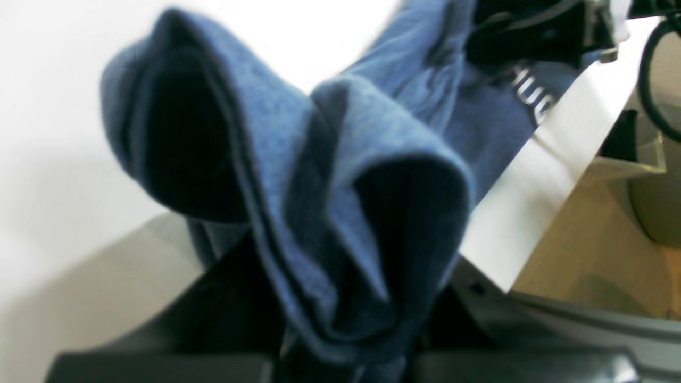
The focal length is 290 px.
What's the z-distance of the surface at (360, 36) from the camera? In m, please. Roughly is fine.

0.25 meters

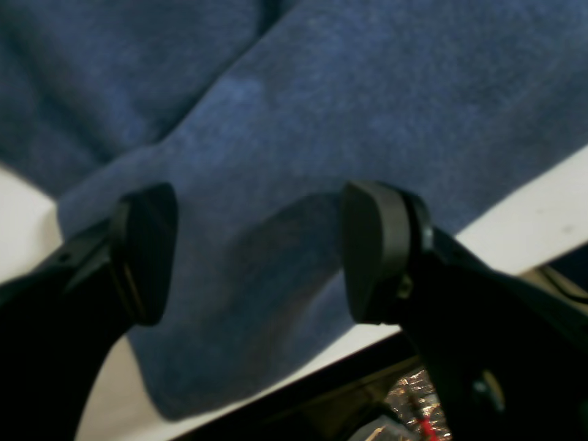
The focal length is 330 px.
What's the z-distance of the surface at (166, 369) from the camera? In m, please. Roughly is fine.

0.17 meters

